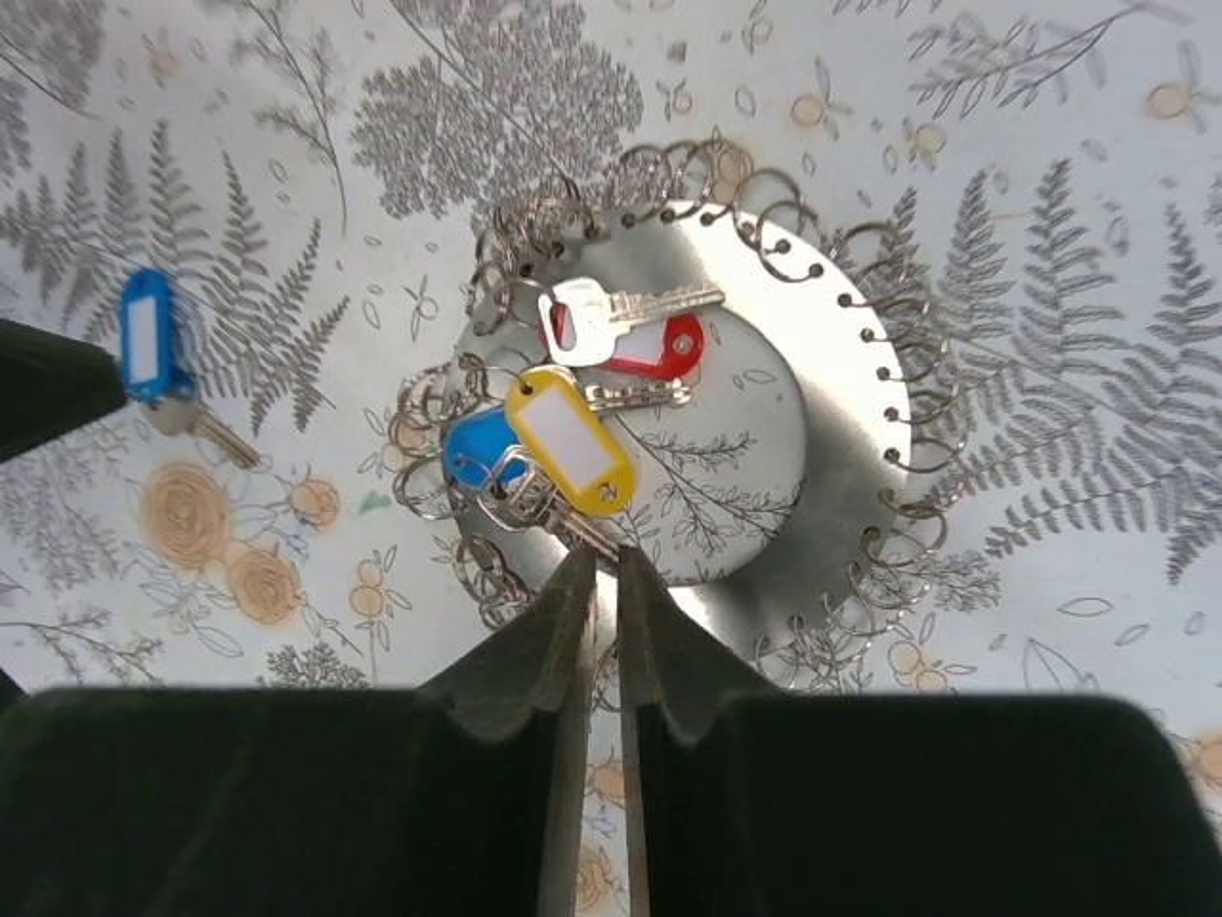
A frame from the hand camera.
Question: After turning the printed photo 180 degrees, which side of the yellow tag seen at (554,421) is the blue key seen at (146,323) on, left or right?
Answer: Right.

Question: Is a small rightward camera yaw a good way to centre the blue key seen at (146,323)?
Answer: No.

Question: Which side of the silver key seen at (172,415) is the red tag seen at (659,348) not on, right or left?
Answer: Left.

